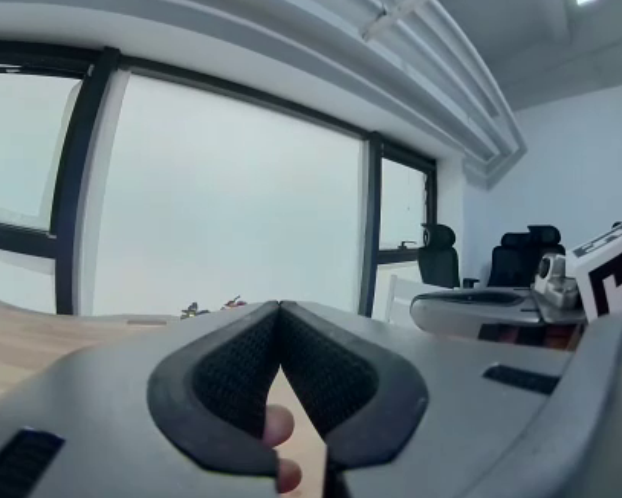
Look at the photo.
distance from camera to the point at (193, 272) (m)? 1.01 metres
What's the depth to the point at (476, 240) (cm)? 222 centimetres
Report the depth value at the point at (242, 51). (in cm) 67 centimetres
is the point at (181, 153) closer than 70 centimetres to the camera No
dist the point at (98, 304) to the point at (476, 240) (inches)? 118 inches
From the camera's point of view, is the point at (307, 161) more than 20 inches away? Yes
